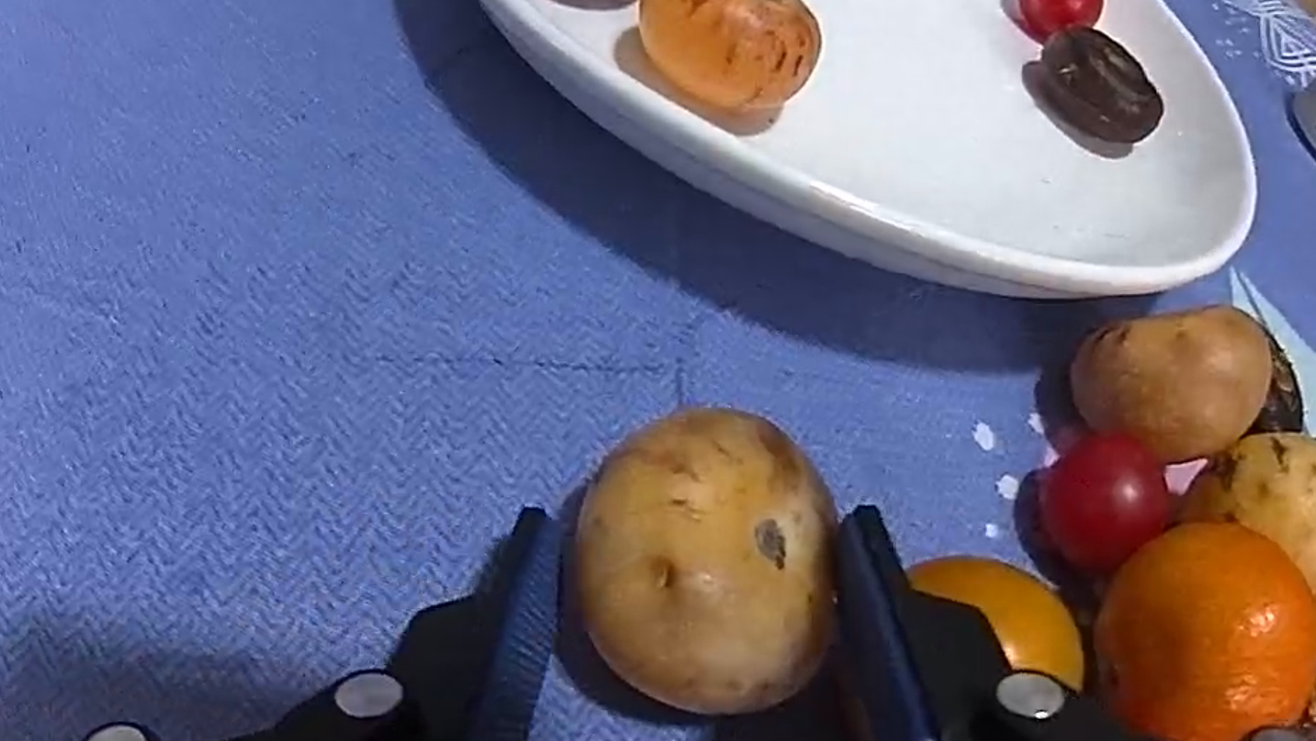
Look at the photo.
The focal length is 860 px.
how wide the tan round fruit at (704, 527) is, in cm? A rough figure will do.
=> 4 cm.
Find the real distance, not the image one, between the dark wrinkled fruit at (1094, 79) and the white plate at (914, 154). Give it in cm. A rough figure will do.
=> 7 cm.
Please identify which of the tan round fruit at (704, 527) and the white plate at (914, 154) is nearest the camera.
=> The tan round fruit.
